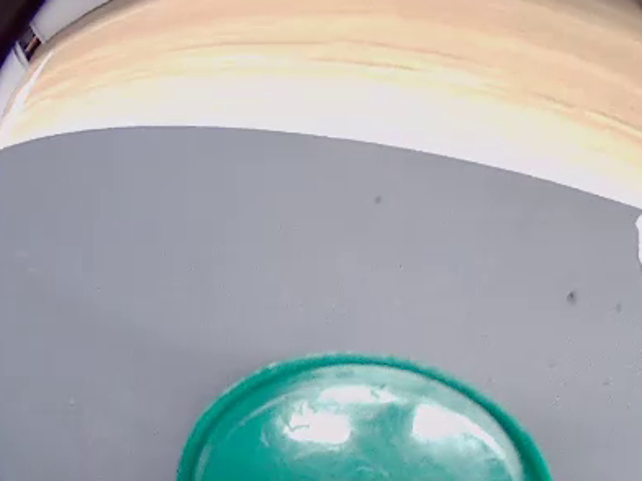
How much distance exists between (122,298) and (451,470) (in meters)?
0.091

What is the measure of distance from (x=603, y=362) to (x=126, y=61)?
0.189 m

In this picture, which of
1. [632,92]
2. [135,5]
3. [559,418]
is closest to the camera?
[559,418]

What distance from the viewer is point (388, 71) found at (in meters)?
0.117

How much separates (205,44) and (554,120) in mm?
113

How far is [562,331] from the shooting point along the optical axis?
0.089 metres

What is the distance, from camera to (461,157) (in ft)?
0.345

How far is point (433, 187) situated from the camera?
10.4 cm

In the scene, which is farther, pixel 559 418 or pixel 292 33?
pixel 292 33

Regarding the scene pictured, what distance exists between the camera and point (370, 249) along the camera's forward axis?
102mm

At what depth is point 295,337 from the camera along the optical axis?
99mm

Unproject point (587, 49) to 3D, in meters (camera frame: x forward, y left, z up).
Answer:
(0.111, -0.079, 0.065)

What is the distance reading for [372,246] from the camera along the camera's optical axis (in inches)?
4.01

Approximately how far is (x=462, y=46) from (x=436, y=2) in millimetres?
24

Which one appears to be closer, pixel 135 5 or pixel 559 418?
pixel 559 418

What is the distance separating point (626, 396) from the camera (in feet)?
0.265

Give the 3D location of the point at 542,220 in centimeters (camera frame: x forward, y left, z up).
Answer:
(9.7, -5.0, 0.6)

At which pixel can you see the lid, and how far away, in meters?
(284, 452), 0.087 meters
